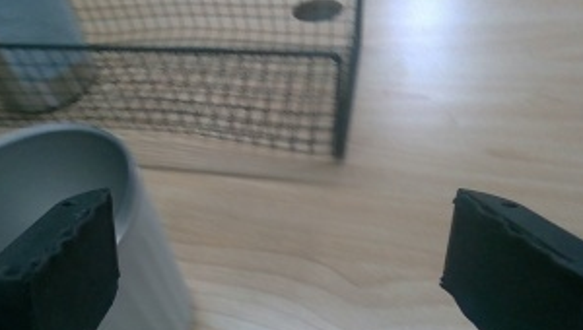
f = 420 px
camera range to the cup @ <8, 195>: 170 mm
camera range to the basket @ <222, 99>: 336 mm
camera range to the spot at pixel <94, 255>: 74 mm
